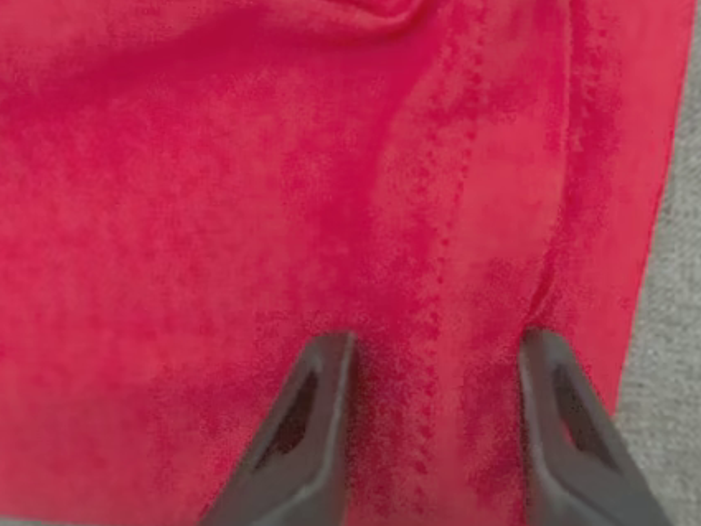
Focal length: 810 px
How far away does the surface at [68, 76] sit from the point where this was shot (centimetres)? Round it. 11 cm
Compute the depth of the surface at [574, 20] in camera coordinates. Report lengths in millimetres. 106 mm
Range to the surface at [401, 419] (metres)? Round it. 0.10 m
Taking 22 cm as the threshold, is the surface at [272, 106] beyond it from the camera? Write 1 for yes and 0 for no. 0
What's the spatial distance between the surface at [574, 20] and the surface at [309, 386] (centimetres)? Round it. 6 cm
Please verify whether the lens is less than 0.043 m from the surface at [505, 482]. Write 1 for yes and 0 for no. 0
